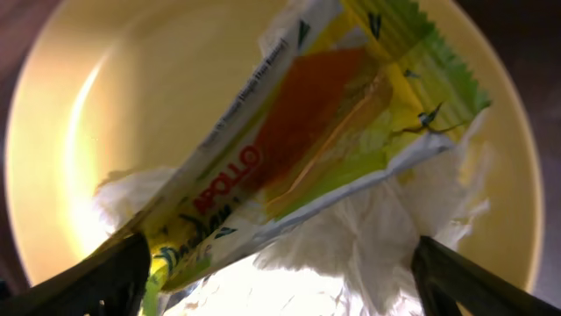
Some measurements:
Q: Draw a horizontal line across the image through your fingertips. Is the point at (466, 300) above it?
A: no
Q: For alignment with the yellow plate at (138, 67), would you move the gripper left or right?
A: left
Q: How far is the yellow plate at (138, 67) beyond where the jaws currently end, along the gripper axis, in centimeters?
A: 4.9 cm
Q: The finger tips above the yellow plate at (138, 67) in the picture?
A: no
